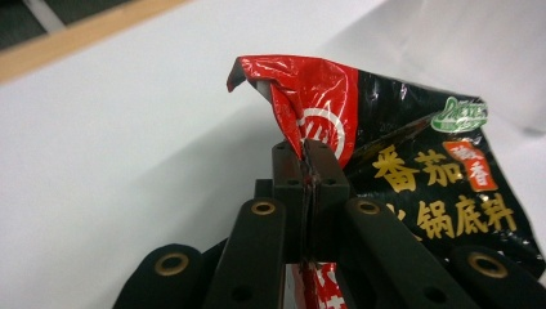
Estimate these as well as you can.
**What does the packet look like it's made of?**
Glossy plastic or foil film

**What's the distance from my viewpoint to the spot at pixel (278, 94)?**
approximately 10.5 cm

**How far would I have to move to get from the black-and-red sachet at (412, 174) to the spot at pixel (338, 240) in a straight line?**
approximately 5.8 cm

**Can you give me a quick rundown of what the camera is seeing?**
A black gripper is closed on a shiny red and black packet with gold Chinese lettering. The packet is over a plain white surface, with a light wood-coloured edge and a dark area at the top left.

**For the log: distance between the spot at pixel (220, 137) and the spot at pixel (201, 210)?**
approximately 5.2 cm

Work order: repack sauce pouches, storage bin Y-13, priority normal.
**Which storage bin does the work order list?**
The work order lists storage bin Y-13.

**Find the distance between the black-and-red sachet at (412, 174) and the camera.**
approximately 11.8 cm

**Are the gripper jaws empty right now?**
No, they're pinching a packet.

